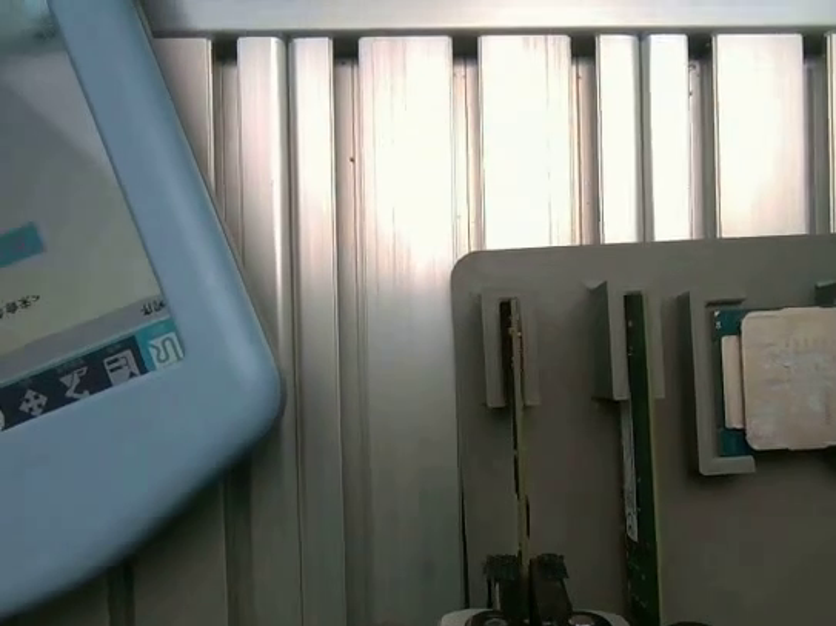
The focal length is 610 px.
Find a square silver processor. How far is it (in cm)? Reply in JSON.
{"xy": [802, 352], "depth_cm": 18.4}
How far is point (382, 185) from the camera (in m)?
0.201
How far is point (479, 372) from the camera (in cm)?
19.7
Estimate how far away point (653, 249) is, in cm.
19.8
